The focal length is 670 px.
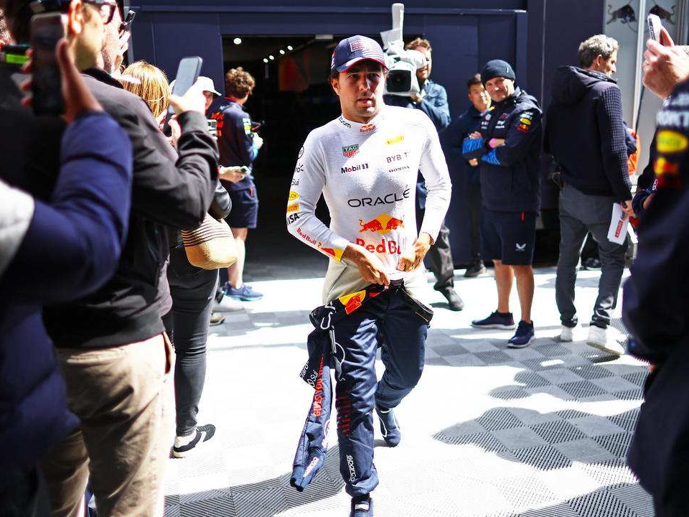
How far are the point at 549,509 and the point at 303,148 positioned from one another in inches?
71.6

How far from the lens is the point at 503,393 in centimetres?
392

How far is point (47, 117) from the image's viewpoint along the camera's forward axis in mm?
1309

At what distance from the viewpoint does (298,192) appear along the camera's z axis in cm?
280

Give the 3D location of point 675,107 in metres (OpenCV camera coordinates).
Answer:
(0.60, -0.27, 1.23)

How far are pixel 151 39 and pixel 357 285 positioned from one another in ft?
15.0

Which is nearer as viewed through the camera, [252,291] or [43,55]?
[43,55]

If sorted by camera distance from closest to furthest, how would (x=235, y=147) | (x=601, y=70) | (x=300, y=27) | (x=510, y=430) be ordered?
1. (x=510, y=430)
2. (x=601, y=70)
3. (x=235, y=147)
4. (x=300, y=27)

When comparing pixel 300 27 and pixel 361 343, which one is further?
pixel 300 27

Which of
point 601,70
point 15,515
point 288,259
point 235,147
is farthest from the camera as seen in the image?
point 288,259

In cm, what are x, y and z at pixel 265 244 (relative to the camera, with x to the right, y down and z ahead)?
(-106, -19, 896)

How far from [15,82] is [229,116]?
4.32 metres

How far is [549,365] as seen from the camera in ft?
14.3

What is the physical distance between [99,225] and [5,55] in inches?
20.9

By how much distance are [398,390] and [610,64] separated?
2.98 meters

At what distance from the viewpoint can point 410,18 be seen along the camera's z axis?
6.91m

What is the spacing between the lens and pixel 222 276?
6.11 metres

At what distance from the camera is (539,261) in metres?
7.40

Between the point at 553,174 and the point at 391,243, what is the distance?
2.51 meters

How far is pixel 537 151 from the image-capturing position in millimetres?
5039

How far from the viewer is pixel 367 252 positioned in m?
2.63

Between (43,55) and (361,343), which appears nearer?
(43,55)

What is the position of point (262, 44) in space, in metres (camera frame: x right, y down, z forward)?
(-2.27, -5.90, 18.50)
